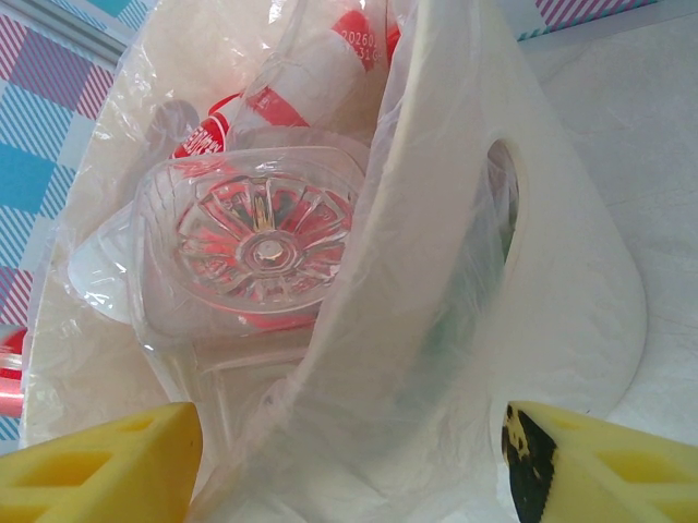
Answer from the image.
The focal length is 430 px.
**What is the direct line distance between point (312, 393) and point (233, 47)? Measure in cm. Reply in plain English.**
Between point (312, 393) and point (233, 47), the distance is 23.1cm.

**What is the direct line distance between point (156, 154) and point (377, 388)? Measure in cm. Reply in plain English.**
Between point (156, 154) and point (377, 388), the distance is 24.3cm.

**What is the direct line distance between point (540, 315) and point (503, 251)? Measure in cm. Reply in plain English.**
Between point (540, 315) and point (503, 251), the distance is 4.7cm.

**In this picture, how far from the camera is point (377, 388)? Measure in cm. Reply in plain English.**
Seen from the camera, point (377, 388) lies at a depth of 8.6cm.

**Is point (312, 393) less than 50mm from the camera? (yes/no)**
no

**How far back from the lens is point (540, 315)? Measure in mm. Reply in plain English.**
Relative to the camera, point (540, 315) sits at a depth of 140mm.

